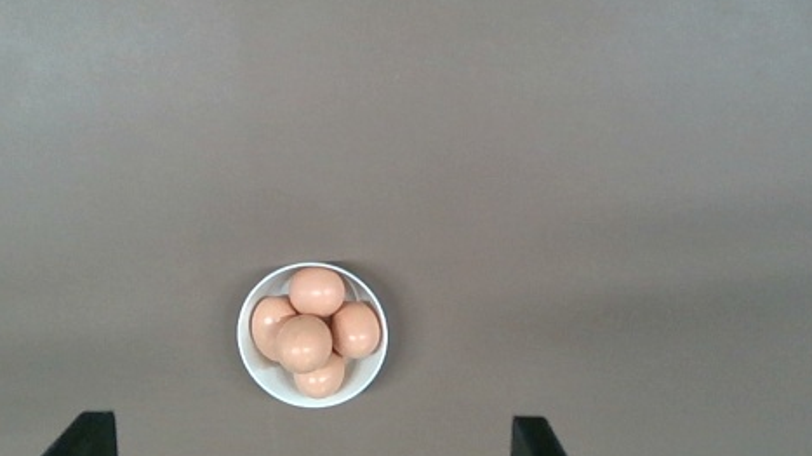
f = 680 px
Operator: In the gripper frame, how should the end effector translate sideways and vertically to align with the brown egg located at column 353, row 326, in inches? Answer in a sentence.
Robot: To center the brown egg located at column 353, row 326 on the tool axis, the gripper moves 0.2 inches to the right and 3.6 inches down.
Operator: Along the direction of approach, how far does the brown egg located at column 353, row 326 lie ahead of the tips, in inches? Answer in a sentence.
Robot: The approach depth from the fingertips to the brown egg located at column 353, row 326 is about 13.8 inches.
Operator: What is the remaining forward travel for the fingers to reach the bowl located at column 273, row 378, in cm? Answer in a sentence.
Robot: The approach-axis offset between the TCP and the bowl located at column 273, row 378 is 36.6 centimetres.
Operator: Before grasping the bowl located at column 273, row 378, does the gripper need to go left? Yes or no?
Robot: Yes.
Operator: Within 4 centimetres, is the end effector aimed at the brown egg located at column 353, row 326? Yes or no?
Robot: No.
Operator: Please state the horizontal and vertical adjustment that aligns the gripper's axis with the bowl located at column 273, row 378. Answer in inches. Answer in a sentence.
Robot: Aligning the claw with the bowl located at column 273, row 378 in gripper coordinates takes 2.3 inches to the left and 5.5 inches down.
